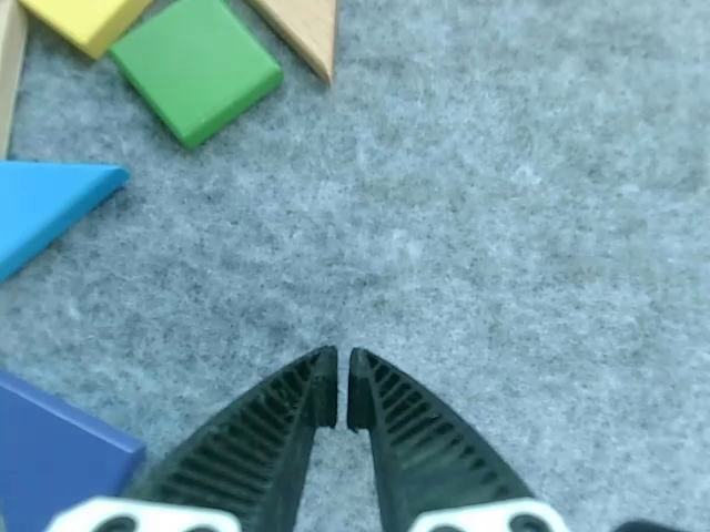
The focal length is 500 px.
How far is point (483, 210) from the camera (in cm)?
14.6
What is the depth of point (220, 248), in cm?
14.1
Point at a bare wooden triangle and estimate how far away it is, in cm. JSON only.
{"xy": [306, 22], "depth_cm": 14.4}
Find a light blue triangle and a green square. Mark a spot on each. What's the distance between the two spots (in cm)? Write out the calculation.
Light blue triangle: at (46, 198), depth ≈ 13.0 cm
Green square: at (193, 60), depth ≈ 13.9 cm
Gap in the image plane ≈ 5.3 cm
Depth gap = 13.9 - 13.0 = 0.9 cm
Total distance = sqrt(gap in the image plane^2 + depth gap^2) = sqrt(5.3^2 + 0.9^2) = 5.4 cm
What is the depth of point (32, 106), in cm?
14.4
